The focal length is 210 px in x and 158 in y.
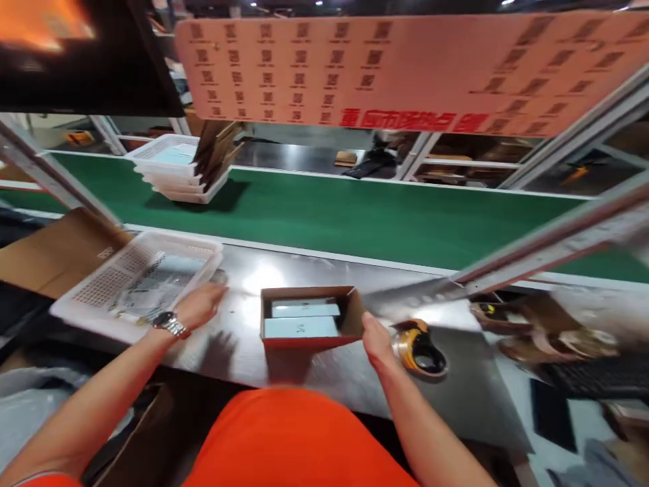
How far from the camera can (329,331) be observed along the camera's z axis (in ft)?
1.82

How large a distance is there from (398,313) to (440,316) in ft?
0.48

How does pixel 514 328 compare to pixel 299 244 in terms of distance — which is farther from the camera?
pixel 299 244

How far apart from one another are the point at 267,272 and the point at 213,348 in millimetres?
404

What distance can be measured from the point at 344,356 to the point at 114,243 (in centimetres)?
86.6

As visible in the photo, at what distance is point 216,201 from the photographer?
1.15 metres

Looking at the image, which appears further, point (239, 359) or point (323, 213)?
point (323, 213)

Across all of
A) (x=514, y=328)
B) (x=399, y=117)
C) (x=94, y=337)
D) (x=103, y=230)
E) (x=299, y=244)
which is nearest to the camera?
(x=399, y=117)

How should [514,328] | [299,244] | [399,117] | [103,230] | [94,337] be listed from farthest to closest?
[299,244] → [514,328] → [94,337] → [103,230] → [399,117]

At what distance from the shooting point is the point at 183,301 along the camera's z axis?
0.36 m

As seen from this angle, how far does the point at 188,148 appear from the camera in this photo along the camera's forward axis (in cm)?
95.7

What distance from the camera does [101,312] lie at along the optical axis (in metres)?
0.49

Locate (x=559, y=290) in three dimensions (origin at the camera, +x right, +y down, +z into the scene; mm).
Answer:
(719, 198, 891)

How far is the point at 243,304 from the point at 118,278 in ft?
1.43

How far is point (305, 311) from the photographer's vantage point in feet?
1.90

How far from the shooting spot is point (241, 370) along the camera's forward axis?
22.70 inches

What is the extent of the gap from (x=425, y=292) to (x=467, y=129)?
75.2 centimetres

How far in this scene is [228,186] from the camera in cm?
116.4

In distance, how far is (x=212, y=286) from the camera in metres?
0.46

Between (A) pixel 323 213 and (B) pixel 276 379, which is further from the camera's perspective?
(A) pixel 323 213

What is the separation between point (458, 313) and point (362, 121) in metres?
0.88

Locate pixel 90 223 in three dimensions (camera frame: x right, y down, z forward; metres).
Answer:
(-0.737, -0.083, 0.513)

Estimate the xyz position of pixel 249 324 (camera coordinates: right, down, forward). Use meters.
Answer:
(-0.246, 0.349, 0.656)
